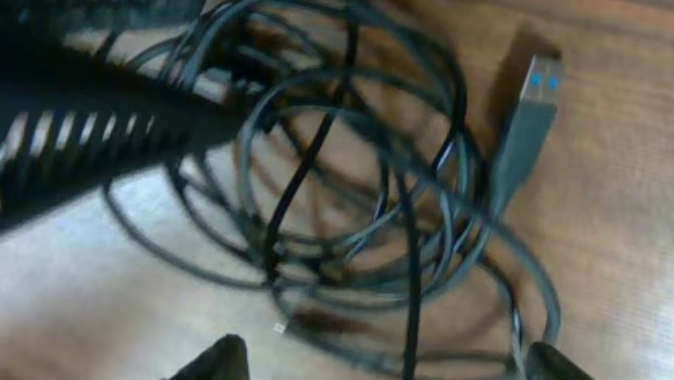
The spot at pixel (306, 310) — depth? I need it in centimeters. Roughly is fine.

23 centimeters

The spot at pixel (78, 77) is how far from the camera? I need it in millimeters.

111 millimeters

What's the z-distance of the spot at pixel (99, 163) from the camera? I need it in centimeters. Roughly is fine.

14 centimeters

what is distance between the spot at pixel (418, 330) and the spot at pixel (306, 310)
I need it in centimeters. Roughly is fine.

5 centimeters

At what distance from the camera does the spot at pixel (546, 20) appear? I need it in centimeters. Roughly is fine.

15 centimeters

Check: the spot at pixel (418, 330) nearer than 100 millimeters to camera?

no

